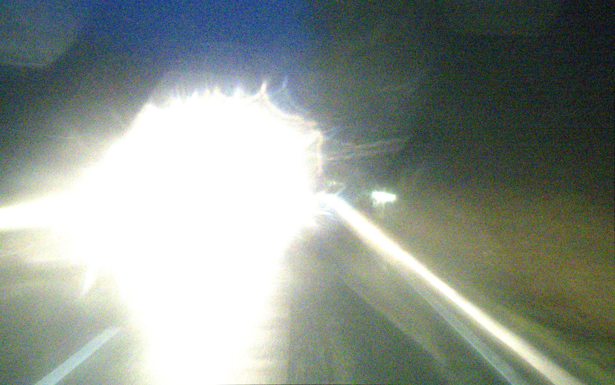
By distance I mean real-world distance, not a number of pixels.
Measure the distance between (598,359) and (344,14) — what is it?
29261mm

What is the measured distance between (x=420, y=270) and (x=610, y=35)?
369 inches

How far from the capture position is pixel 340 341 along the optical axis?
35.3 feet

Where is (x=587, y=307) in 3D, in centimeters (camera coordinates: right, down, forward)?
(321, 134, 1249)

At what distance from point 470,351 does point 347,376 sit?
1898mm

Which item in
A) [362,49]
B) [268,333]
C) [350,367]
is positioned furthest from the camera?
[362,49]

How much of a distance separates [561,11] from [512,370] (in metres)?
20.4

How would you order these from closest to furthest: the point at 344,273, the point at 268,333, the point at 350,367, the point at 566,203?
the point at 350,367, the point at 268,333, the point at 344,273, the point at 566,203

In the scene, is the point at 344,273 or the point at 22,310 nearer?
the point at 22,310

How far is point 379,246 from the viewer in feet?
82.3

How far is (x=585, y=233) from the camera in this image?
1687cm

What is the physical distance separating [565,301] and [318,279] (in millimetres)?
4593

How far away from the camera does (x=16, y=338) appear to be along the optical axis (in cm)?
1054

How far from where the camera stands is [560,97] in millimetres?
29148

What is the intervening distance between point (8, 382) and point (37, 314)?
414 cm

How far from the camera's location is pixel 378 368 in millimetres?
9254

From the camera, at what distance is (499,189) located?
1176 inches

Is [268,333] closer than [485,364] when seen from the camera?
No

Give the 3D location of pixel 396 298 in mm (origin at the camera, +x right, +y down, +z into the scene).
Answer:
(1182, 1413, 14262)

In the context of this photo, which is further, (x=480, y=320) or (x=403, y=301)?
(x=403, y=301)

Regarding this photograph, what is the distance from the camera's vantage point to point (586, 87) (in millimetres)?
24615

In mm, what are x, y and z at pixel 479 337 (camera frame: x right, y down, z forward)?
(1763, 1498, 11135)

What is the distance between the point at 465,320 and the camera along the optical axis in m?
12.2
